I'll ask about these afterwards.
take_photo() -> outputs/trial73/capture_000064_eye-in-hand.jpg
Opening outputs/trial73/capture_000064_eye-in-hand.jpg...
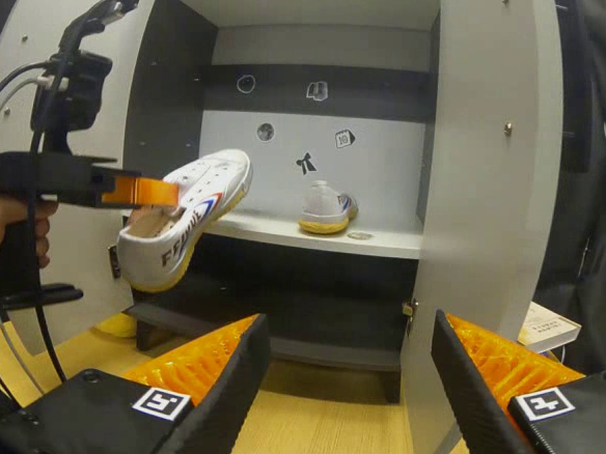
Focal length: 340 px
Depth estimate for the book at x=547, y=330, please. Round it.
53 cm
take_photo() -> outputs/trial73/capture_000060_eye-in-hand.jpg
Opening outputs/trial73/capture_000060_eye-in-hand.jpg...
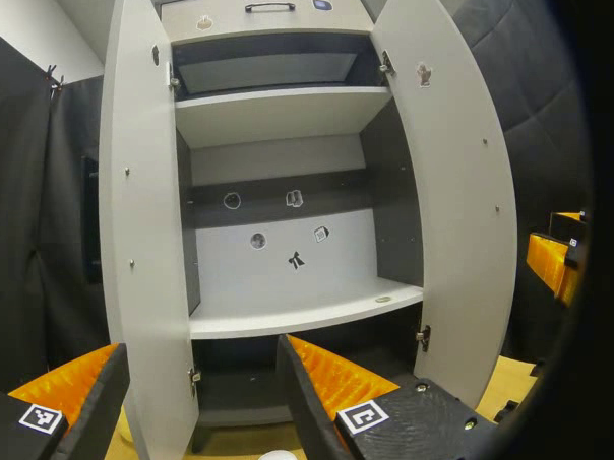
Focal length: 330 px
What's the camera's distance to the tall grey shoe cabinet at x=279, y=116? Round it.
62 cm
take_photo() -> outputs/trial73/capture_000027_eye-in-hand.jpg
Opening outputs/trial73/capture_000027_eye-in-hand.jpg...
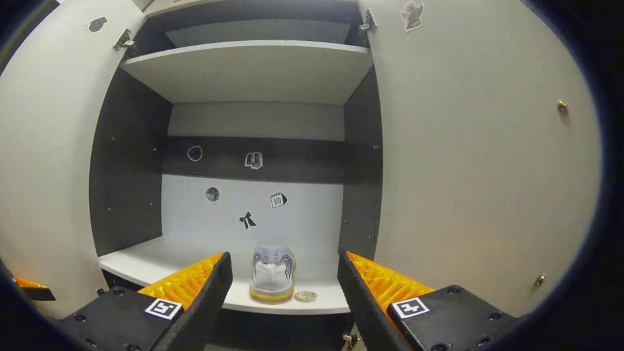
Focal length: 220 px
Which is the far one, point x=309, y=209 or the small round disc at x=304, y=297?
point x=309, y=209
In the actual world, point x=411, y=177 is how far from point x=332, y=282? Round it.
27 cm
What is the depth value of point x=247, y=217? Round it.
48 cm
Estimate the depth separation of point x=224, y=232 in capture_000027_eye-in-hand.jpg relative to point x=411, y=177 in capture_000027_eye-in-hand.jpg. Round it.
27 cm
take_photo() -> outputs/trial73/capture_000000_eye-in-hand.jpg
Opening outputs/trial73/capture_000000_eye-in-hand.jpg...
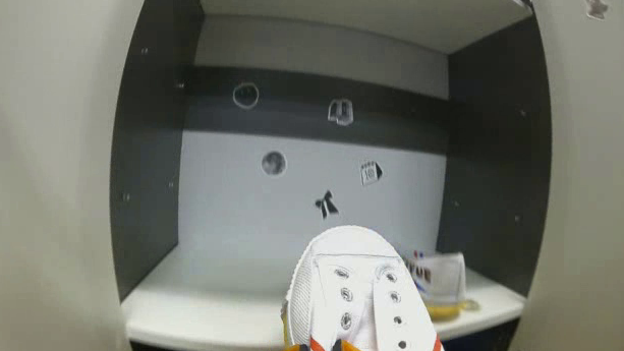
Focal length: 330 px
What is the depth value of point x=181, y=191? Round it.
50 cm
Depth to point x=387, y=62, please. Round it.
55 cm
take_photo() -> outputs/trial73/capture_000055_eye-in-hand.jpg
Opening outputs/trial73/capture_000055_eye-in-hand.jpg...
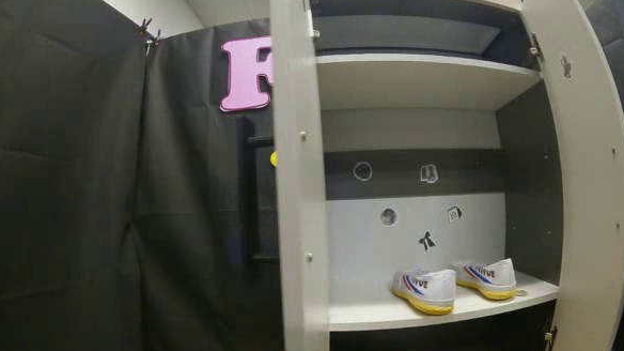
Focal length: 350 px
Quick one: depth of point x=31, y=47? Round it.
71 cm
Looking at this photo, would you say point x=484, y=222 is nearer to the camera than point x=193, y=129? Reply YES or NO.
YES
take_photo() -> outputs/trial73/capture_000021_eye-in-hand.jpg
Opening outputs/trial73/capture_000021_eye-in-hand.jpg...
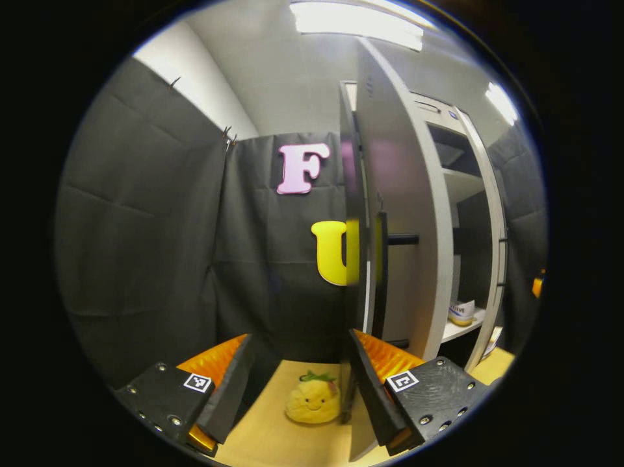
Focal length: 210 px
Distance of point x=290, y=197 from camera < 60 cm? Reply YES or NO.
NO
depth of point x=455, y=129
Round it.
44 cm
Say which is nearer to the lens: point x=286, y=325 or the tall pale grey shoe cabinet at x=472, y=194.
the tall pale grey shoe cabinet at x=472, y=194
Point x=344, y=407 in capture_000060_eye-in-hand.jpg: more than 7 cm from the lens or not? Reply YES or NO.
YES
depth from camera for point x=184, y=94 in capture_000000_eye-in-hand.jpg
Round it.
46 cm
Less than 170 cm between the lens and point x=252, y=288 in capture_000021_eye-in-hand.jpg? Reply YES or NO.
YES
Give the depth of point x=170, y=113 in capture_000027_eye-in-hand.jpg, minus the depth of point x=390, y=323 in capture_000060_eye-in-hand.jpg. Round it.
-28 cm
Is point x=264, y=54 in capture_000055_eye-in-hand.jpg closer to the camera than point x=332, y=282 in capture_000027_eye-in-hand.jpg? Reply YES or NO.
NO
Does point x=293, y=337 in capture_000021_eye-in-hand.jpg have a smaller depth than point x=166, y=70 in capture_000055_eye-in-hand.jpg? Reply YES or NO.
YES
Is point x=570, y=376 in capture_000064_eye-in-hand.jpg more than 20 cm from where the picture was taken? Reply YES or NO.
NO
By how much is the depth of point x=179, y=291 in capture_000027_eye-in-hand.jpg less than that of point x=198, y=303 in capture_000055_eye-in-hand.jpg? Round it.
110 cm
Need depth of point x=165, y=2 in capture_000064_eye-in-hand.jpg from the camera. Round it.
43 cm
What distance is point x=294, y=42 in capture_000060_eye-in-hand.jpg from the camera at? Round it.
58 cm
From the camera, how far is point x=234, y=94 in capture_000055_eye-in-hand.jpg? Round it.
129 cm
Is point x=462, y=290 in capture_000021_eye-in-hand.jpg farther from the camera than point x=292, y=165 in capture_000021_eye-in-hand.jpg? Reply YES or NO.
NO
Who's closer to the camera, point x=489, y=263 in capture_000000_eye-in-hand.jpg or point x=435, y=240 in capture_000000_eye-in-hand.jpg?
point x=489, y=263 in capture_000000_eye-in-hand.jpg
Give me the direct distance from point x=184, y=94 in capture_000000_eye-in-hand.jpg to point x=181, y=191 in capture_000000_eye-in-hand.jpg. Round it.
18 cm
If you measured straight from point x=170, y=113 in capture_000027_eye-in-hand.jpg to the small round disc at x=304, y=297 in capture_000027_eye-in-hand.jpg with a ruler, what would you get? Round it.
60 cm
